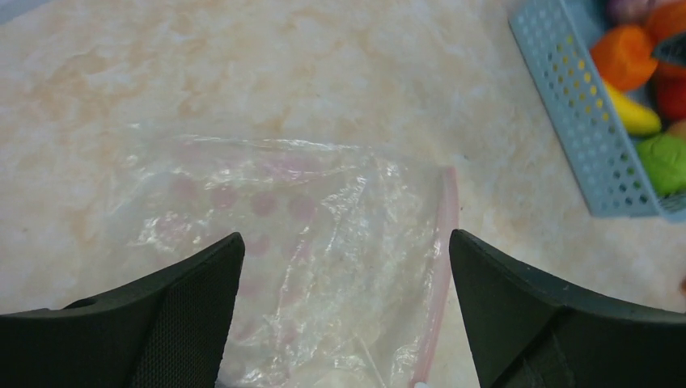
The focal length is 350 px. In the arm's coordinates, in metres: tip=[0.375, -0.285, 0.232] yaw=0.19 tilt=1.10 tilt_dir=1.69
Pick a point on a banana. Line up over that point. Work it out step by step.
Banana: pixel (641, 123)
Where the gripper would land: (321, 260)
Gap right in the image ≈ 0.366 m
Gap up in the image ≈ 0.157 m
Image right, in the arm's axes = (cos(yaw), sin(yaw)) = (cos(0.19), sin(0.19)) = (0.982, 0.189)
Image up, in the arm's axes = (-sin(yaw), cos(yaw)) = (-0.189, 0.982)
Move = gap right * image right + gap up * image up = 0.366 * (0.982, 0.189) + 0.157 * (-0.189, 0.982) = (0.330, 0.223) m
Goal = tip + move = (0.375, -0.285) + (0.330, 0.223) = (0.705, -0.062) m
Distance to move = sqrt(0.330^2 + 0.223^2) = 0.398 m
Lined up before the move (within 0.02 m)? 0.398 >= 0.02, so no
